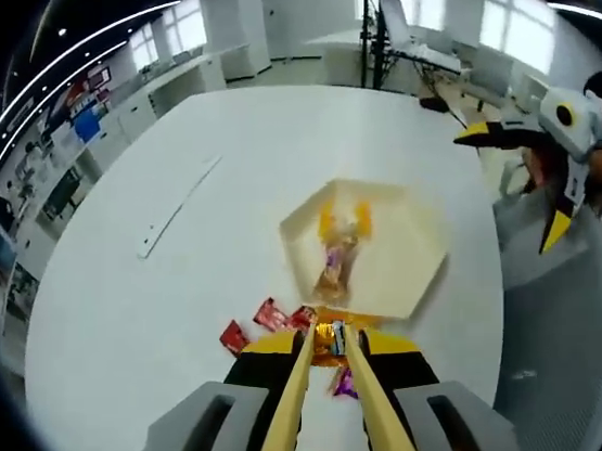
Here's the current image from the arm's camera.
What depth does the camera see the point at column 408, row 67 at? 168.0 centimeters
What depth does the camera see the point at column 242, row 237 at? 34.2 centimeters
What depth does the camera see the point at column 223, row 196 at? 40.6 centimeters
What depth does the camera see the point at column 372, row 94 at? 61.8 centimeters
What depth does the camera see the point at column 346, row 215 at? 30.9 centimeters
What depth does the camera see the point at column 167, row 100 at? 247.9 centimeters
